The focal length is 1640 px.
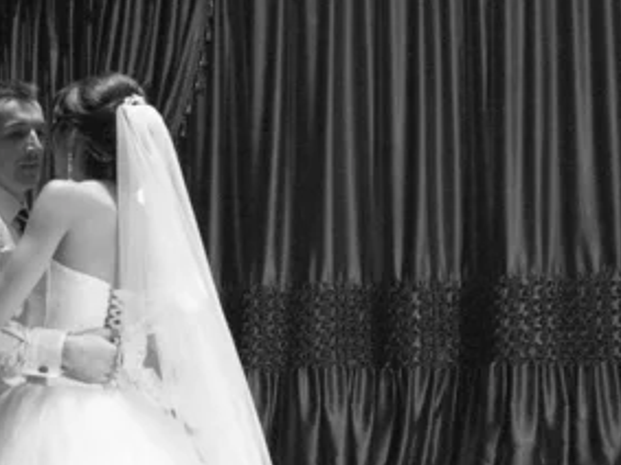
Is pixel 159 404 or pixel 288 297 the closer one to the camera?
pixel 159 404

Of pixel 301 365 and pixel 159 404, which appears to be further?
pixel 301 365

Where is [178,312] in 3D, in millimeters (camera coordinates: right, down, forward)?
(-256, 156, 3175)

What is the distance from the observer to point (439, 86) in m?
4.52

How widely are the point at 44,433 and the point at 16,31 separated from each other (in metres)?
2.65

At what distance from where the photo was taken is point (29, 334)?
3194 mm

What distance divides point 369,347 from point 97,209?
147 centimetres

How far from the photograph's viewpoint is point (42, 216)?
3.16 metres

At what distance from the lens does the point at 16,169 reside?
148 inches

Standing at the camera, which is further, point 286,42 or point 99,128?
point 286,42

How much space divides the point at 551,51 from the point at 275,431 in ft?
4.24

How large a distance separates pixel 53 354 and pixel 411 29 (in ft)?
5.96

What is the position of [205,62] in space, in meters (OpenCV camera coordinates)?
(-0.32, -0.52, 4.96)

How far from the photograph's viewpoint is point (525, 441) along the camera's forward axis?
4.21 meters

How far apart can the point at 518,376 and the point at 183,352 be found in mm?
1327

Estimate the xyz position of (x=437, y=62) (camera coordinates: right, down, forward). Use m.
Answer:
(0.35, -0.47, 4.53)

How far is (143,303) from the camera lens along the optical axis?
3.18 m

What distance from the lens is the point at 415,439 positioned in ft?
14.5

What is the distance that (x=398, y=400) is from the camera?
4.47 meters

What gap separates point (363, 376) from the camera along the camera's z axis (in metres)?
4.51

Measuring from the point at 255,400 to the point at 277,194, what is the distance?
1.96 feet
